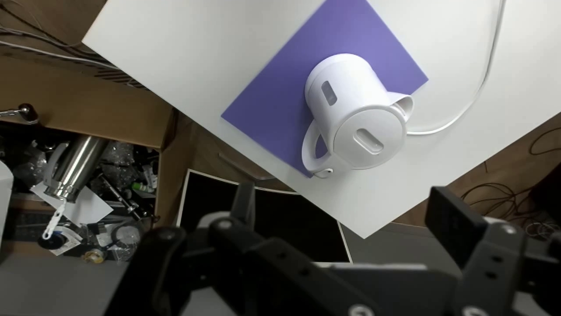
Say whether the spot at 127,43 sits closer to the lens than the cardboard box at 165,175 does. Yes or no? Yes
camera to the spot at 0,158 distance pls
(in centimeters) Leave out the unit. 94
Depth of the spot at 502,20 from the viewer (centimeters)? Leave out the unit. 57
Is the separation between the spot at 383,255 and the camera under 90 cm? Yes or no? No
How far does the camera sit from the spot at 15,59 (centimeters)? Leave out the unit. 100
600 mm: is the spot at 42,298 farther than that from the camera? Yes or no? Yes
